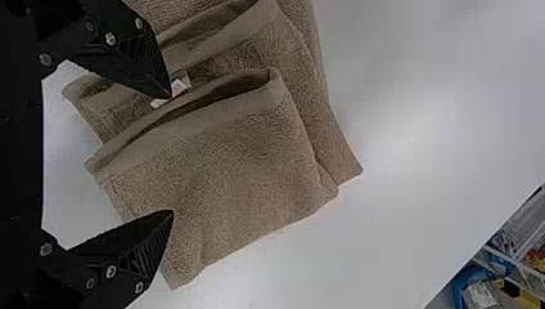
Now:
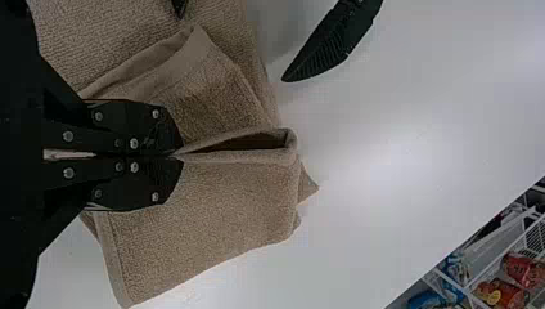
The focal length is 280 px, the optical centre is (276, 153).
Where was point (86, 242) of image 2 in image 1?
hidden
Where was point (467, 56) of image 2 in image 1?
[502, 14]
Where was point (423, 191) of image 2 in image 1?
[471, 161]
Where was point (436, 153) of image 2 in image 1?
[480, 121]
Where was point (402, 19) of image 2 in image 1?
out of view
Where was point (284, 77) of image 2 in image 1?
moved
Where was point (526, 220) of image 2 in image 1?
out of view
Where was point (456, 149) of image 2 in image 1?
[500, 114]
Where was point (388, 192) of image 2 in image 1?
[436, 167]
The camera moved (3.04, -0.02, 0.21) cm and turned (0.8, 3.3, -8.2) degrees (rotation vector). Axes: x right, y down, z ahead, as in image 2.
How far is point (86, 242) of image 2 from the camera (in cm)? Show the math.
Same point in image 1: hidden, so can't triangulate
Depth ≈ 23.9 cm
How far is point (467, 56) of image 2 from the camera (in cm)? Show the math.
Same point in image 1: (502, 14)
Lens distortion: small
Without the rotation = (502, 14) rotated by (-0.8, -3.3, 8.2) degrees = (491, 56)
Disparity in x = 491 − 467 = 24 px
Pixels from centre = 491 − 276 = 215 px
Depth = (focal length × move right − pixels from centre × move ahead) ÷ disparity = (280 × 3.04 − 215 × 0.21) ÷ 24 = (851.2 − 45.15) ÷ 24 = 806.05 ÷ 24 = 33.6 cm
